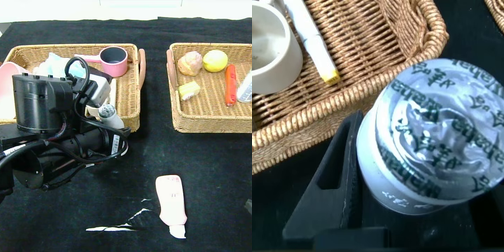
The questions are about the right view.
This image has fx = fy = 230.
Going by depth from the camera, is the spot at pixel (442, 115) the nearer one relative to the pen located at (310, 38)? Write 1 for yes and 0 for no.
1
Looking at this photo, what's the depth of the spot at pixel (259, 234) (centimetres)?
About 17.0 centimetres
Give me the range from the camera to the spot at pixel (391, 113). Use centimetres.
About 6.6 centimetres
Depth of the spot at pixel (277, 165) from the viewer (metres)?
About 0.181 metres
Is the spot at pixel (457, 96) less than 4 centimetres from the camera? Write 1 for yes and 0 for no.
0
